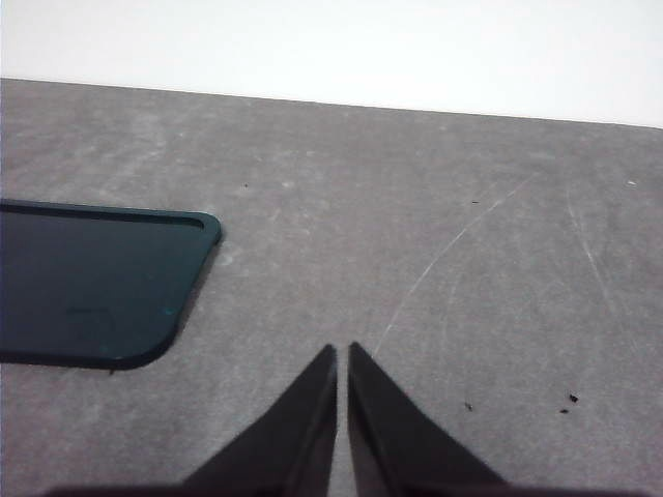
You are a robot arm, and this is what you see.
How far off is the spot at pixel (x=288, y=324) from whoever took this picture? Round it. It's roughly 29 cm from the lens.
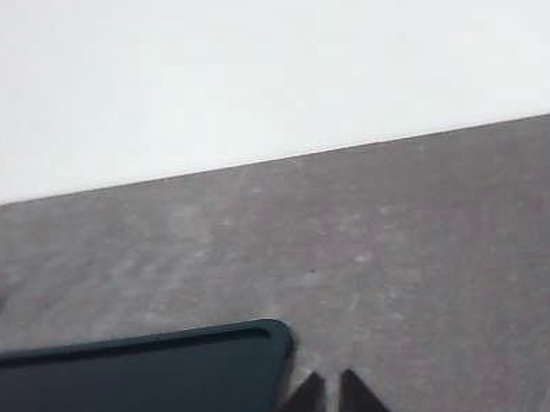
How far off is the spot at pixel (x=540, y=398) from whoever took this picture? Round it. It's roughly 29 cm from the lens.
